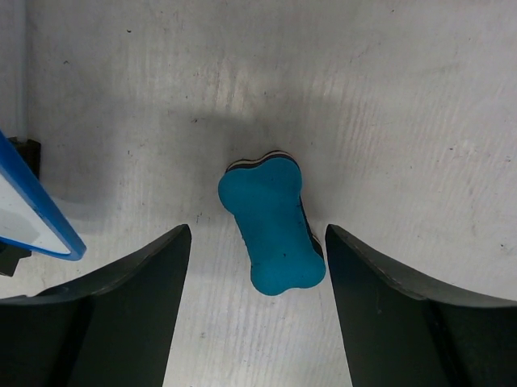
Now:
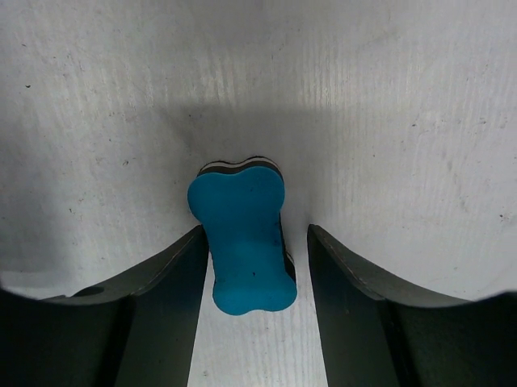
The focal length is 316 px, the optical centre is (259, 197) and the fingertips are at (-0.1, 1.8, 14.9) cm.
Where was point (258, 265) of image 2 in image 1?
[288, 247]
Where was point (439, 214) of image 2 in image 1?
[451, 232]
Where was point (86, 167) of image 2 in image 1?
[156, 116]
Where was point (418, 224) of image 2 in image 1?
[431, 236]
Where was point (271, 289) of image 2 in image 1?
[302, 267]
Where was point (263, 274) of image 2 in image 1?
[293, 254]
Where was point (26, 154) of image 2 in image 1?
[105, 90]
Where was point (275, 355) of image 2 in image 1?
[272, 330]
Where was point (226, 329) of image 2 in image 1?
[235, 296]
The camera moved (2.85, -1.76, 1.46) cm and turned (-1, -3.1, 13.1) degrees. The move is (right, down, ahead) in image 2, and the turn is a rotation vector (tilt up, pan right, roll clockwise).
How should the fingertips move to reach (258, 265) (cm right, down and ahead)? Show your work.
Match in image 1: (288, 247)
Lens distortion: small
Corrected for the turn = (288, 247) rotated by (1, 3.1, -13.1) degrees = (315, 232)
Shift in x = 315 − 258 = 57 px
Pixels from centre = 315 − 259 = 56 px
Depth = (focal length × move right − pixels from centre × move ahead) / shift = (316 × 2.85 − 56 × 1.46) / 57 = (900.6 − 81.76) / 57 = 818.84 / 57 = 14.4 cm
Right of the camera = (x − centre x) × depth / focal length = (258 − 259) × 14.4 / 316 = 0.0 cm
Down from the camera = (y − centre y) × depth / focal length = (265 − 197) × 14.4 / 316 = 3.1 cm
From the fingertips = (right, down, depth) − fingertips = (0.0, 3.1, 14.4) − (-0.1, 1.8, 14.9) = (0.1, 1.3, -0.5) cm
Between the fingers? yes
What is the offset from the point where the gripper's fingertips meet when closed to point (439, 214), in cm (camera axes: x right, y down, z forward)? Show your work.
Match in image 1: (451, 232)
Lens distortion: small
Corrected for the turn = (451, 232) rotated by (1, 3.1, -13.1) degrees = (477, 180)
Shift in x = 477 − 439 = 38 px
Pixels from centre = 477 − 259 = 218 px
Depth = (focal length × move right − pixels from centre × move ahead) / shift = (316 × 2.85 − 218 × 1.46) / 38 = (900.6 − 318.28) / 38 = 582.32 / 38 = 15.3 cm
Right of the camera = (x − centre x) × depth / focal length = (439 − 259) × 15.3 / 316 = 8.7 cm
Down from the camera = (y − centre y) × depth / focal length = (214 − 197) × 15.3 / 316 = 0.8 cm
From the fingertips = (right, down, depth) − fingertips = (8.7, 0.8, 15.3) − (-0.1, 1.8, 14.9) = (8.8, -1.0, 0.4) cm
Between the fingers? no
